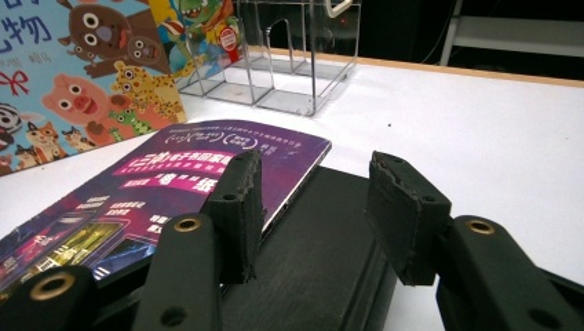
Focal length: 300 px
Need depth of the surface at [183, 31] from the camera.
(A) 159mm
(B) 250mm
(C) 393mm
C
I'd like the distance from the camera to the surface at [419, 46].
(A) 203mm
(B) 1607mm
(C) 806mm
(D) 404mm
B
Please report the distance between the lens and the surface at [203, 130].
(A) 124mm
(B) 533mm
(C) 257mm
C
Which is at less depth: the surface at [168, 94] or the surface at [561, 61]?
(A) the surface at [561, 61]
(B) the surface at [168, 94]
B
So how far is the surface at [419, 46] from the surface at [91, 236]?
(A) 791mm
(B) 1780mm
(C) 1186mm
B
